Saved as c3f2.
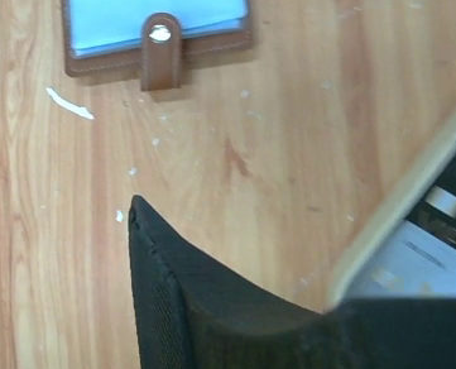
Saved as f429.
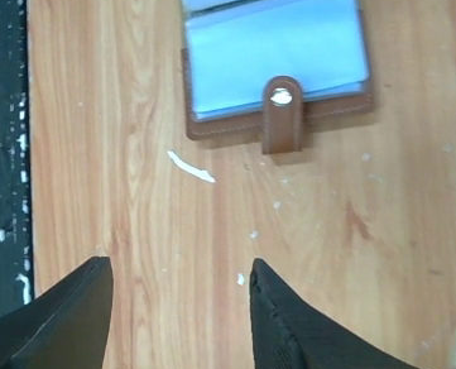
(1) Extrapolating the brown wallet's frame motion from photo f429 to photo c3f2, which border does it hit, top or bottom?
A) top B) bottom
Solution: A) top
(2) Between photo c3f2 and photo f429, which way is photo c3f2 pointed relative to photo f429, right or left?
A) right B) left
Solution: A) right
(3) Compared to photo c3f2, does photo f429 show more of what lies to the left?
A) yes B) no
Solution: A) yes
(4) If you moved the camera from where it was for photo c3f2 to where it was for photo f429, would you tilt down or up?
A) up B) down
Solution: A) up
